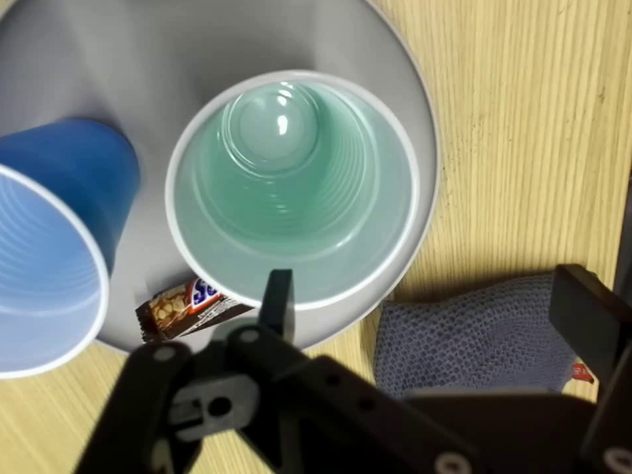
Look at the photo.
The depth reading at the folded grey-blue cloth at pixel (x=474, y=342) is 31 cm.
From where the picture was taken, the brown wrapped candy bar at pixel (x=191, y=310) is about 30 cm away.
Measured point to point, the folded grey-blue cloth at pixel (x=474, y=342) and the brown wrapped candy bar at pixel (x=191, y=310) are 18 cm apart.
